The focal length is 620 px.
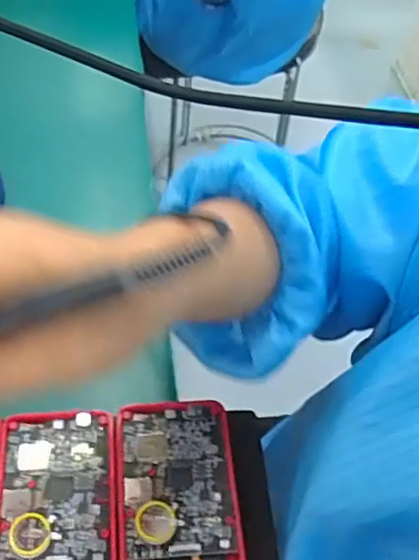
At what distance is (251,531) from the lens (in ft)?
1.096

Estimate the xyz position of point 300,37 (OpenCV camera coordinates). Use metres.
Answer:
(0.153, -0.413, 1.073)

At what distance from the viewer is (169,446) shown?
1.114 feet

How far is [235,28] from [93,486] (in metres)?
0.805

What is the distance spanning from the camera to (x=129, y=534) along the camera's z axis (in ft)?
1.015

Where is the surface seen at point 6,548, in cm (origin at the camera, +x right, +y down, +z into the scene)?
(-10.2, 13.4, 30.0)

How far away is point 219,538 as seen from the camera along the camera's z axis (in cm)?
31.1

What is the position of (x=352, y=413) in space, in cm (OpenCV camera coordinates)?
(6.1, 5.7, 26.9)

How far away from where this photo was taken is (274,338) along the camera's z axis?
0.315m

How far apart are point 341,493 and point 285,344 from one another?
0.253ft

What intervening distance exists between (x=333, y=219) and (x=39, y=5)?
54.4 cm

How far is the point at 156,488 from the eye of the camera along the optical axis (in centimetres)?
32.4

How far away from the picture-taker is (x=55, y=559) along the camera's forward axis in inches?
11.82

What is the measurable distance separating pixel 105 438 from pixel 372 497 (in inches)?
6.00

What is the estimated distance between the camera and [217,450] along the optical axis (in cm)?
34.1

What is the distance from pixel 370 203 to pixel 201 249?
140 mm

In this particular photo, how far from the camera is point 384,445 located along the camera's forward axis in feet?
0.829

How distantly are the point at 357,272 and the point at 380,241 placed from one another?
0.020 metres
